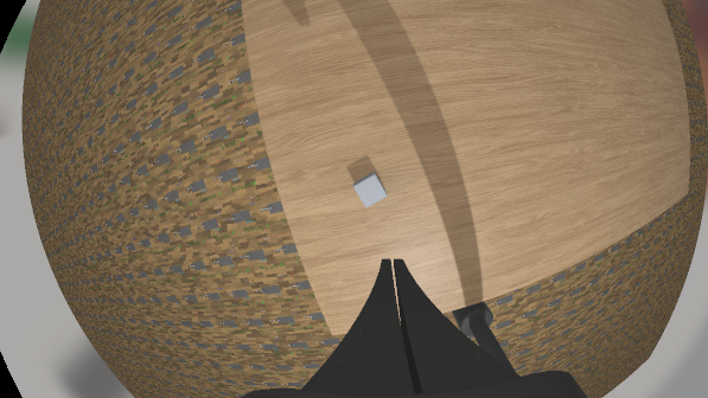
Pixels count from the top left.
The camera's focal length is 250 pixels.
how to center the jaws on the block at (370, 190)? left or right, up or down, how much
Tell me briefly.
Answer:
Translate 0.021m left and 0.002m up.
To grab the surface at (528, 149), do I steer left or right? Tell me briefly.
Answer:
right
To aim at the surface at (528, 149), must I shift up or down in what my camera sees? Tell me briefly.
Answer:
Up, as the camera sees it.
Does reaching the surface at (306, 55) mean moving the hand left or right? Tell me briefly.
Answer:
Should be left.
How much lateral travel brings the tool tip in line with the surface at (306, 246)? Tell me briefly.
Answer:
I'd say 0.151m left.
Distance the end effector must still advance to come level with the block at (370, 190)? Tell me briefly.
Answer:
Looks like 0.267m.
